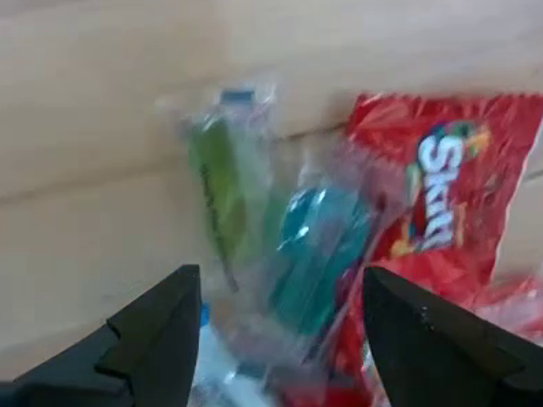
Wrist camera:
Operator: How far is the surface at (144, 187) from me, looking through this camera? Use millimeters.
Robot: Looks like 129 mm.
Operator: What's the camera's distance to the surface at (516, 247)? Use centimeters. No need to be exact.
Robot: The depth is 16 cm.
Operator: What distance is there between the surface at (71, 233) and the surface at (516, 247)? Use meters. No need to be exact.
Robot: Approximately 0.15 m.
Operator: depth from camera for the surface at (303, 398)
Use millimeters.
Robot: I'd estimate 138 mm.
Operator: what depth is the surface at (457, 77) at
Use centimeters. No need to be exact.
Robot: 14 cm, roughly.
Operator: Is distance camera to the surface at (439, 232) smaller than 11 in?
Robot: yes
